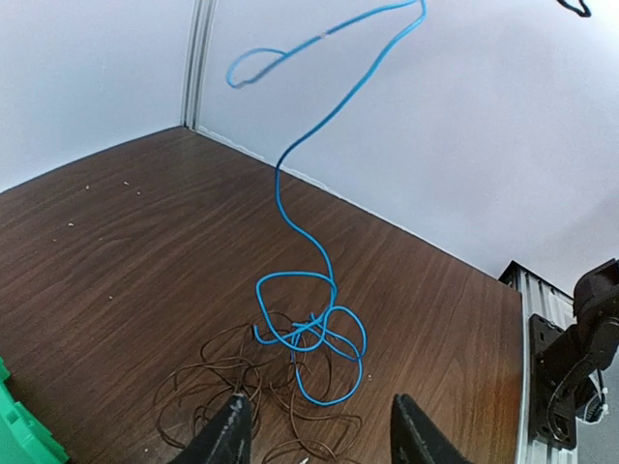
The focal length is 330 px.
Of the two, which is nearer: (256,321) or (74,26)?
(256,321)

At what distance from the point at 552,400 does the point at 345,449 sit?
239 mm

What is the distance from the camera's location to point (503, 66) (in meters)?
0.36

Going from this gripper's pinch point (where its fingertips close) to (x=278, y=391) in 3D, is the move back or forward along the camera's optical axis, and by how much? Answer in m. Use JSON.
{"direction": "forward", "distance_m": 0.148}

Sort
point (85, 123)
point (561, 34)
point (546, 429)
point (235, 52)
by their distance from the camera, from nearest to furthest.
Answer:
point (546, 429) < point (561, 34) < point (85, 123) < point (235, 52)

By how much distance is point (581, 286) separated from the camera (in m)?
0.27

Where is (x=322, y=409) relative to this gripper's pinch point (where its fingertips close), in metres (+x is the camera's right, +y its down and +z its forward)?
(0.003, 0.081, 0.145)

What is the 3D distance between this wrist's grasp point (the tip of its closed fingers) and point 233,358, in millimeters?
183

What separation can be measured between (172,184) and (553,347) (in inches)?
21.29

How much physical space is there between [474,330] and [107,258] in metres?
0.42

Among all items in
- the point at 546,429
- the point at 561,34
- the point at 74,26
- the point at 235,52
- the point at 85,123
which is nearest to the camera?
the point at 546,429

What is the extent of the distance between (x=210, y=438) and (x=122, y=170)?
0.48 metres

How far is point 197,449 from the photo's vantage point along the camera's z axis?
60 mm

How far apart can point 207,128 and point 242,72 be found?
0.533ft

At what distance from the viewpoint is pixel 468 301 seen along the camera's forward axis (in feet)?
1.28

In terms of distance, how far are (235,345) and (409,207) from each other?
383 millimetres

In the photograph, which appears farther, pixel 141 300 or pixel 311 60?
pixel 311 60

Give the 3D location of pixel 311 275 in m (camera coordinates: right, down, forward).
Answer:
(-0.007, 0.038, 0.359)

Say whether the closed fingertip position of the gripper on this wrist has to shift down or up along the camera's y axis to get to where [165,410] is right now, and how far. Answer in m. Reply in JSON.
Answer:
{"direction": "down", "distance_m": 0.072}

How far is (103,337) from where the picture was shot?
229mm

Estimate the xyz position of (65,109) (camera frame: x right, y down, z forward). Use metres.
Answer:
(-0.404, -0.211, 0.383)

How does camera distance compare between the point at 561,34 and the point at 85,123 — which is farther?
the point at 85,123

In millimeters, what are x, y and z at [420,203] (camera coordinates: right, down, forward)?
(171, -64, 525)

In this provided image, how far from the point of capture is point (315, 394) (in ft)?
0.81

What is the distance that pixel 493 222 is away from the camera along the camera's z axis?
47.7 centimetres

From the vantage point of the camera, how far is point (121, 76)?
451mm

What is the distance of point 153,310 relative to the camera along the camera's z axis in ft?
0.88
